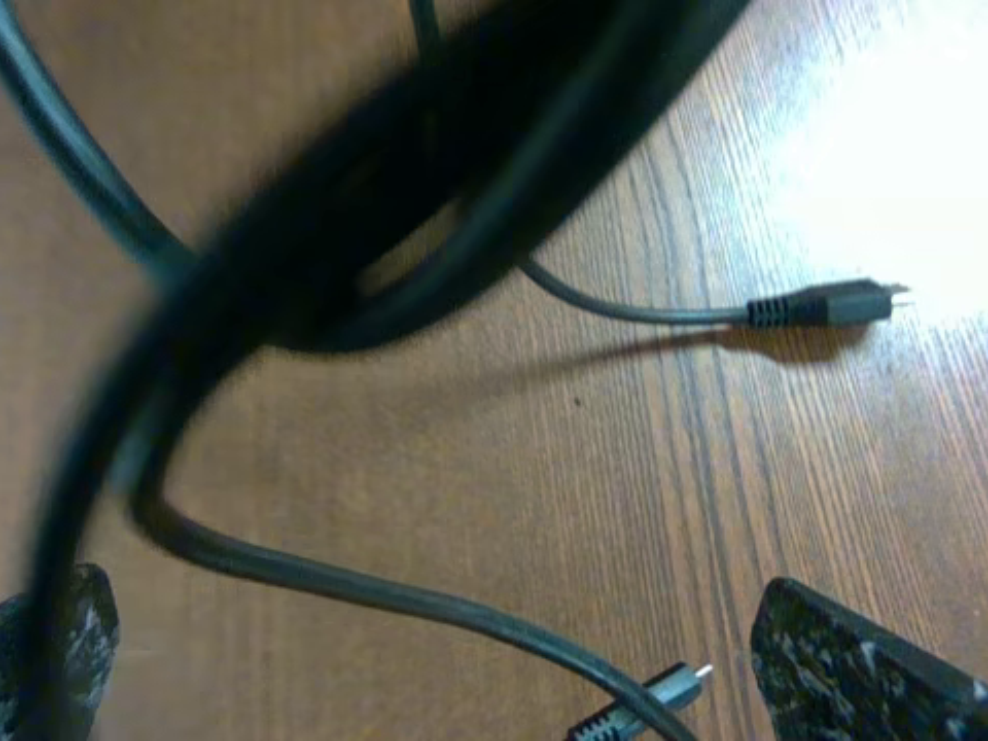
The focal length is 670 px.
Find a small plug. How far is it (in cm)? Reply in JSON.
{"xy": [851, 301], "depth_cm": 23.5}
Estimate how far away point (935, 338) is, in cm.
23.3
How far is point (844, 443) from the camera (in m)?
0.227
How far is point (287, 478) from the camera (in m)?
0.249
